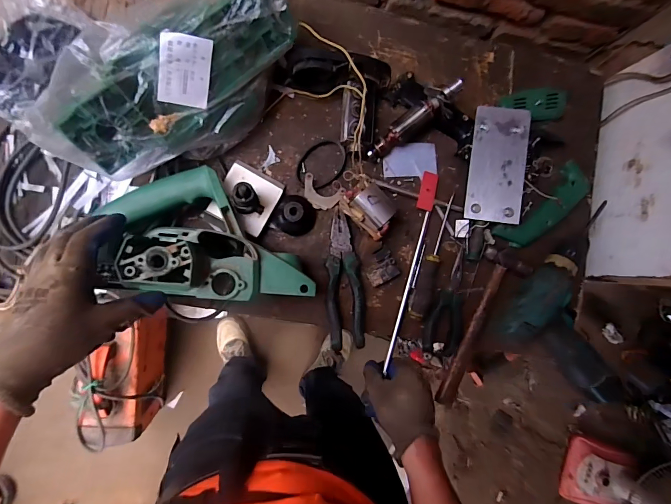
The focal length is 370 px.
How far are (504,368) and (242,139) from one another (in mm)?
1273

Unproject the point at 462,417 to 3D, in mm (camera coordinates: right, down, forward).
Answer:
(463, 602, 1333)

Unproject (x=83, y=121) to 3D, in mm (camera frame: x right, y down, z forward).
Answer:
(-259, -134, 375)

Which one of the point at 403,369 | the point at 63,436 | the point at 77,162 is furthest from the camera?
the point at 63,436

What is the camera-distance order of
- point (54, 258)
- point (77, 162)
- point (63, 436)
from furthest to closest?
point (63, 436), point (77, 162), point (54, 258)

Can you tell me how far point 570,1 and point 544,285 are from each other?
0.582 metres

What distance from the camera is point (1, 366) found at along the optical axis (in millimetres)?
283

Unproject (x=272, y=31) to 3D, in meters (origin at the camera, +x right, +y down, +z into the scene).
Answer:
(-0.076, -0.266, 0.440)

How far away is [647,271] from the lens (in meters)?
0.513

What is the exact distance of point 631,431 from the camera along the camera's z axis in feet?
4.505

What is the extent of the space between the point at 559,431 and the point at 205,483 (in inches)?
59.38

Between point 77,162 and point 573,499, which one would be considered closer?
point 77,162

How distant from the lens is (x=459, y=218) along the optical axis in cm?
53.6

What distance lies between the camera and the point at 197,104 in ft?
1.393

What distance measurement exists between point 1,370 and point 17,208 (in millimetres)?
280

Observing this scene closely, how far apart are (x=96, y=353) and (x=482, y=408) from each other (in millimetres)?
1285

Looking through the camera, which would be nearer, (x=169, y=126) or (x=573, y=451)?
(x=169, y=126)

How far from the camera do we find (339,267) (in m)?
0.505

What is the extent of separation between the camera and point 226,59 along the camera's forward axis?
1.342 feet

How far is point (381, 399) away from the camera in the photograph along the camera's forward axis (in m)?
0.459

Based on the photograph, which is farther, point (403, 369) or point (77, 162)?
point (403, 369)

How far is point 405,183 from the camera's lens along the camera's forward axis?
538 millimetres

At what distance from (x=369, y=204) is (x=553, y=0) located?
606mm
